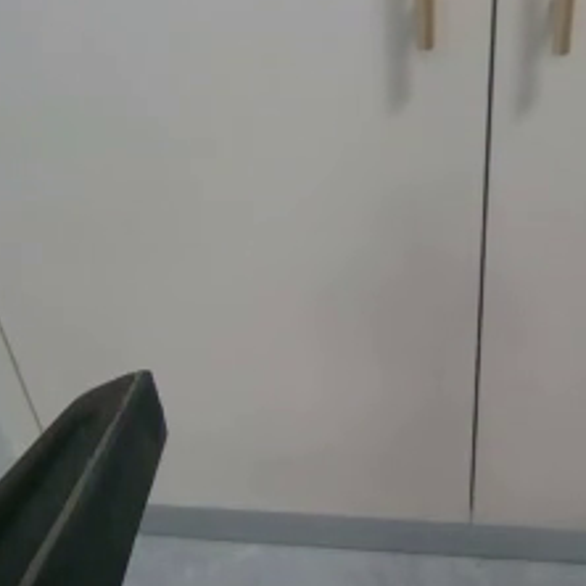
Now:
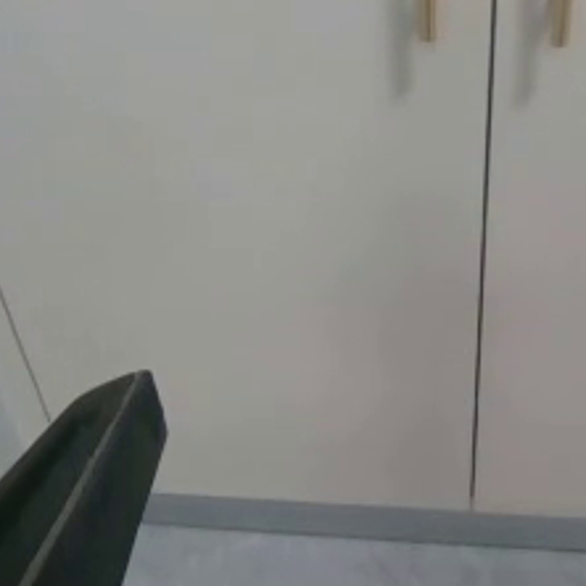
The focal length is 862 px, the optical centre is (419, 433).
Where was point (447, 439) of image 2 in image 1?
[446, 451]
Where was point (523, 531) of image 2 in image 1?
[524, 542]
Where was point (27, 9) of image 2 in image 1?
[15, 14]
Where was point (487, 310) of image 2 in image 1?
[487, 320]
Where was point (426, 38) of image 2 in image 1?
[424, 46]
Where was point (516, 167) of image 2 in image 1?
[516, 175]
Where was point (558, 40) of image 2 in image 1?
[560, 49]
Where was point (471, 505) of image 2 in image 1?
[471, 516]
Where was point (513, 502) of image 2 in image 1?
[513, 514]
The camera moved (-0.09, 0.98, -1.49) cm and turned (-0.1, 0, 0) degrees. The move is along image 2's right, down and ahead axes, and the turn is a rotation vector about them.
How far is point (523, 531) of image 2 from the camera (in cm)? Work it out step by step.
In image 1: (524, 542)
Lens distortion: small
Corrected for the turn = (524, 542) rotated by (0.1, 0, 0) degrees = (524, 540)
Shift in y = 540 − 531 = 9 px, too small to triangulate
Estimated depth ≈ 97.4 cm
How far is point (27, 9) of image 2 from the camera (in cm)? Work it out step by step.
In image 1: (15, 14)
Lens distortion: too large to triangulate
Estimated depth ≈ 56.9 cm
